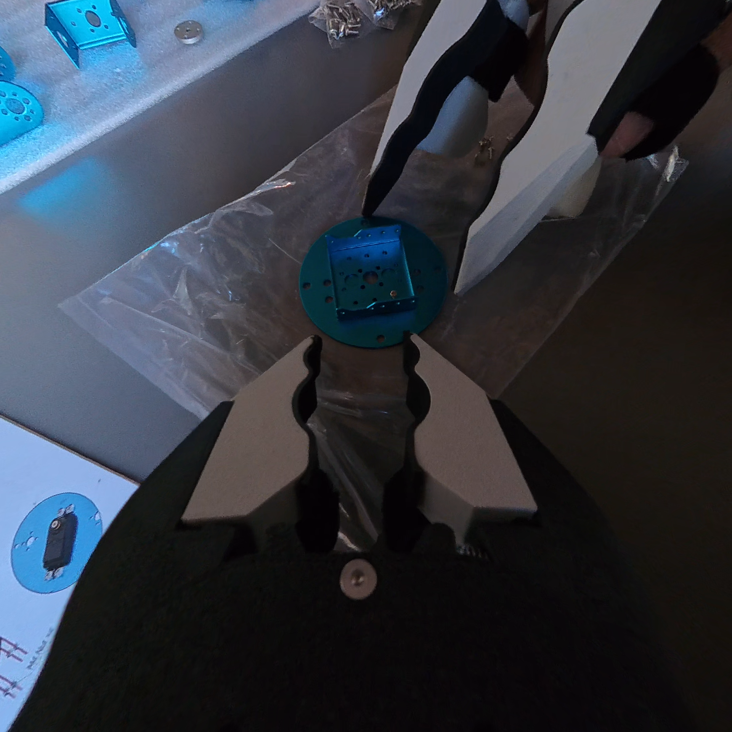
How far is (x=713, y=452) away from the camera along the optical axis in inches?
5.37

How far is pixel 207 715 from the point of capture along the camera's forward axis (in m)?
0.04

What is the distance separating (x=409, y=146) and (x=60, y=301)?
207mm

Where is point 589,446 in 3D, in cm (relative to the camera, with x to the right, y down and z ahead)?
(10.2, 3.6, 14.0)

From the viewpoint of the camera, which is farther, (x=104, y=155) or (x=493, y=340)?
(x=104, y=155)

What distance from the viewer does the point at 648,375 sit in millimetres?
147

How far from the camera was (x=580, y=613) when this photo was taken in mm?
49

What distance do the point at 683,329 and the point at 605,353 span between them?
4.1cm

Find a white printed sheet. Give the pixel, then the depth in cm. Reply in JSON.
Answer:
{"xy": [39, 515], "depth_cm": 14.0}

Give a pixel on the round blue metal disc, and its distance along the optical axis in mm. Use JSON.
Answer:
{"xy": [317, 277], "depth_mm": 167}

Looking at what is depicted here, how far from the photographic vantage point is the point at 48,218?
18.8cm

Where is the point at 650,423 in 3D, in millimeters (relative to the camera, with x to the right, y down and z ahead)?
(131, 26, 141)

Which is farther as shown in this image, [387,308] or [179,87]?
[179,87]

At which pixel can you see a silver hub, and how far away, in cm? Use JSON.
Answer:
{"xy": [189, 31], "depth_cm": 21.9}

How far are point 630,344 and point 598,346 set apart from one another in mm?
16

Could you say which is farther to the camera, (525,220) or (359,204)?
(359,204)

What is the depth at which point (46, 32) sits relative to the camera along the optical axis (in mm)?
232

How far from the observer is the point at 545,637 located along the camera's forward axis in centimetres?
4.4

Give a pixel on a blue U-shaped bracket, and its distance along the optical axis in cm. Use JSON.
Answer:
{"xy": [372, 273], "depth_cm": 16.7}

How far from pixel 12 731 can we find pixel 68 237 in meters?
0.23

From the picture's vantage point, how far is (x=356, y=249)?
0.17 metres

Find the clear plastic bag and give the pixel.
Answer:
[190,301]
